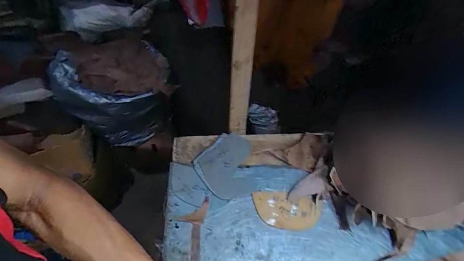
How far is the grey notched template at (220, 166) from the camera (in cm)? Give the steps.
Edge pixels: (224, 133), (224, 199)
Actual span ≈ 13.5 cm
Span in pixels = 199 - 133 = 66 px
Focal length ≈ 280 px
Distance from the camera = focal length × actual span / span in pixels = 280 × 13.5 / 66 = 57.3 cm
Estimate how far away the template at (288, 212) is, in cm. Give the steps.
Edge pixels: (252, 200), (321, 210)
Actual span ≈ 13.0 cm
Span in pixels = √((321 - 252)² + (210 - 200)²) = 70 px
Distance from the camera = focal length × actual span / span in pixels = 280 × 13.0 / 70 = 52.0 cm
